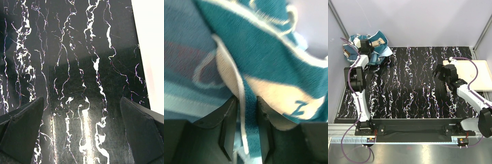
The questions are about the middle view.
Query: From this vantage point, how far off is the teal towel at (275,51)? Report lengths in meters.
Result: 0.140 m
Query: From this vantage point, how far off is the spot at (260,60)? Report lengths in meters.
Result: 0.137 m
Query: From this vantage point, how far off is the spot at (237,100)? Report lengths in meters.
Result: 0.138 m
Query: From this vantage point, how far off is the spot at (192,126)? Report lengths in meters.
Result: 0.041 m
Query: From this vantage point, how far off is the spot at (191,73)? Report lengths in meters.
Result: 0.124 m
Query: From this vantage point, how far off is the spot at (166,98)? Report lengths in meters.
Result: 0.127 m
